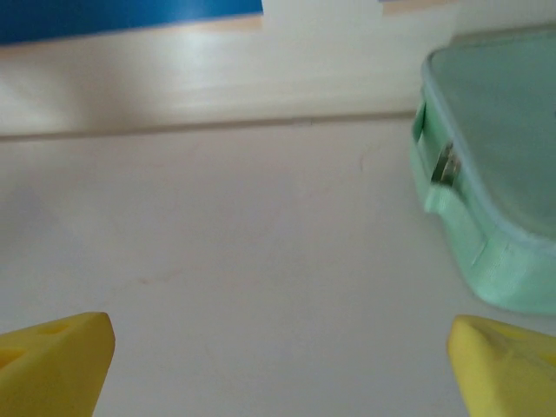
### sideways offset the mint-green case located at (504,174) vs gripper
Reply in plain English.
150 millimetres right, more or less.

### If we only count the gripper's forward direction, how far is the mint-green case located at (504,174) from the fingertips? Reply in plain English.
About 145 millimetres along the axis.

